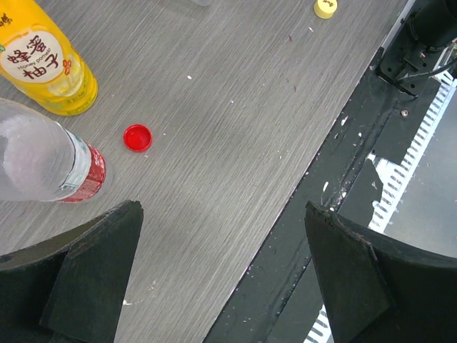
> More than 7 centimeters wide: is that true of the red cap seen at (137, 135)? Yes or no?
No.
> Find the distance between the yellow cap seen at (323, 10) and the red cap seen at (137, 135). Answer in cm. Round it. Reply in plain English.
A string stretched from the yellow cap seen at (323, 10) to the red cap seen at (137, 135) would measure 30 centimeters.
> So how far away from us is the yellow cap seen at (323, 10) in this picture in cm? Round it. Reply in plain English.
The depth of the yellow cap seen at (323, 10) is 38 centimeters.
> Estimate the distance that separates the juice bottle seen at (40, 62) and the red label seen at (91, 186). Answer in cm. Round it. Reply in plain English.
The distance from the juice bottle seen at (40, 62) to the red label seen at (91, 186) is 11 centimeters.
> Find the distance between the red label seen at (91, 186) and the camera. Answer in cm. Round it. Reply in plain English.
The red label seen at (91, 186) has a depth from the camera of 26 centimeters.
